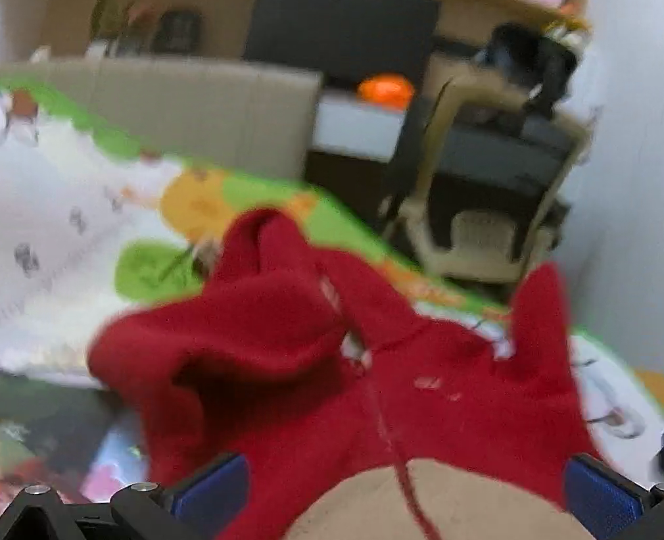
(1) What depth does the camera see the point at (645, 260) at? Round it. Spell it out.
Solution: One hundred thirteen centimetres.
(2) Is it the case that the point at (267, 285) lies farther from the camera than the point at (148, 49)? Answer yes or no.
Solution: No.
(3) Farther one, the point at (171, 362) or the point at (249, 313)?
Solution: The point at (249, 313).
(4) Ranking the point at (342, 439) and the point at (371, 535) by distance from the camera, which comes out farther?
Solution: The point at (342, 439).
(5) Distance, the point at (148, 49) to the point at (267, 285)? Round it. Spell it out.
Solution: One hundred eighty-one centimetres.
